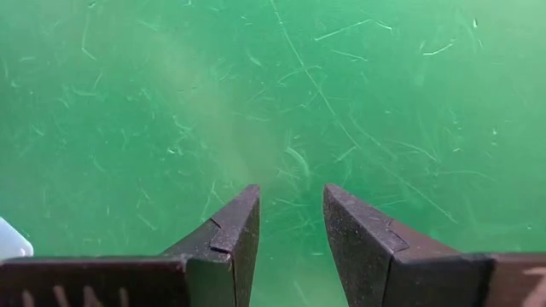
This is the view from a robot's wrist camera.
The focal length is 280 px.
**Is the spot at (373, 193) farther from the camera than the spot at (289, 27)?**
No

**Which is further off, the spot at (505, 81) or the spot at (50, 37)?**
The spot at (50, 37)

**How far apart, point to point, are the spot at (123, 43) and the spot at (505, 81)? No need to be exact.**
Approx. 0.25 m

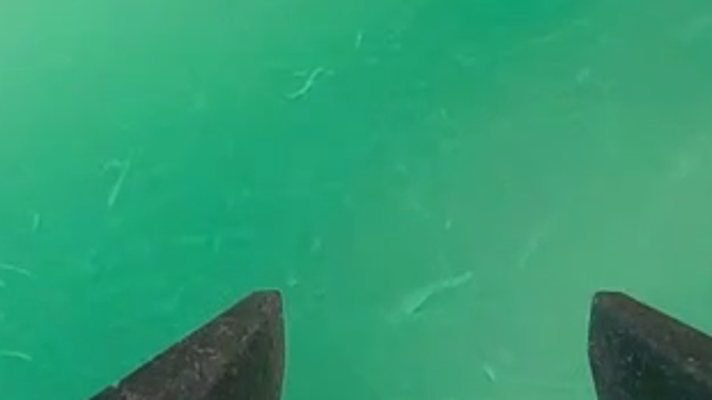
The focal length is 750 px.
**How far apart, point to point, are the spot at (577, 58) and the spot at (708, 168)? No need to be exact.**
Approx. 0.08 m

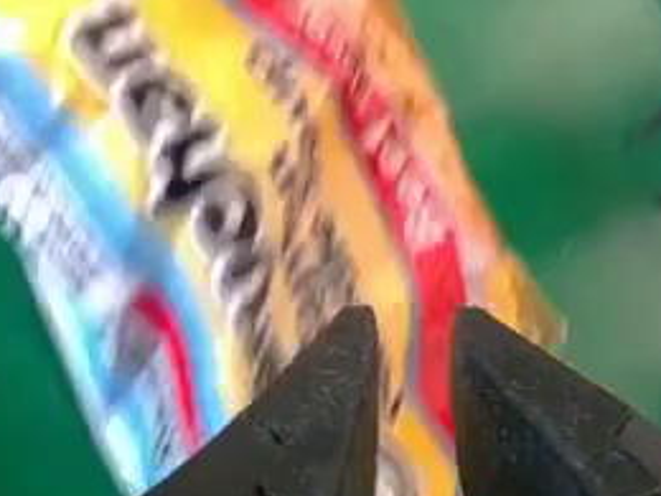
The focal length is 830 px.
**How far apart, point to point, are the spot at (530, 166) and the spot at (44, 214)? No need to be exact.**
Approx. 0.20 m

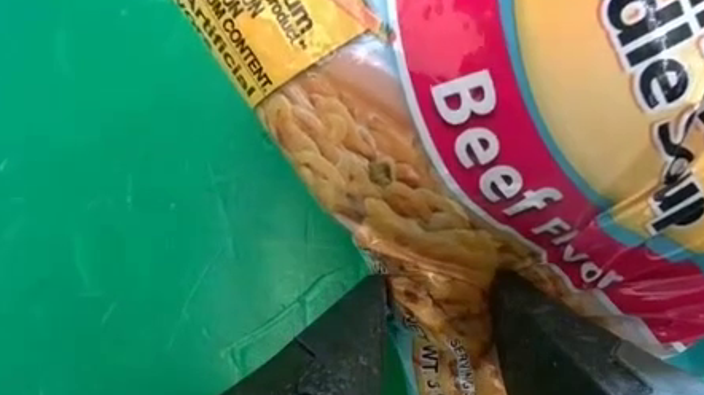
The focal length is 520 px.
**How far apart, point to point, are the spot at (637, 40) and the spot at (155, 394)? No need to be exact.**
Approx. 0.12 m

